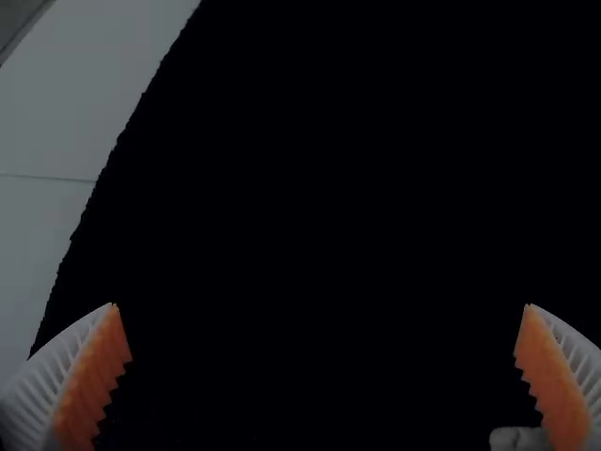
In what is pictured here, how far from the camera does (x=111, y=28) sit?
14.67 inches

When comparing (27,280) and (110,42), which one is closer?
(27,280)

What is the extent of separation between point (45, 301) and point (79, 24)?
0.280 m

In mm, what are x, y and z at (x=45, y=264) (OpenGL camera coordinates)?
(-158, -17, -249)

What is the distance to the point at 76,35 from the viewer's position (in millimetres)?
372

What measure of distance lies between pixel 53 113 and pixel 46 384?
297mm

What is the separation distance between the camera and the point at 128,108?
0.315 meters

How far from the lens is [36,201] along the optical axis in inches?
10.70

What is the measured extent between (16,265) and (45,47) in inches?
9.12

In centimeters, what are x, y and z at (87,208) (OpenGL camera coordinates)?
(-13.7, 1.5, -26.7)

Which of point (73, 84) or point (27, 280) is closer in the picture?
point (27, 280)

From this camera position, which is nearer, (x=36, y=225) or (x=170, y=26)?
(x=36, y=225)

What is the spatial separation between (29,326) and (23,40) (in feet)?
1.023

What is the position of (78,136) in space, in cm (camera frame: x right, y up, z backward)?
(-16.6, 6.5, -30.2)

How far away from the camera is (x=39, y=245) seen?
255 millimetres

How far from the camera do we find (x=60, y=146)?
297mm

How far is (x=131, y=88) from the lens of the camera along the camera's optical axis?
0.326 m

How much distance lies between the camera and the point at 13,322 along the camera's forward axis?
0.228 metres

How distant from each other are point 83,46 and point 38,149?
0.393 ft

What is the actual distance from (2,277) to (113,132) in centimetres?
12.1

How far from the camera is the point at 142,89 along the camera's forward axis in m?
0.326
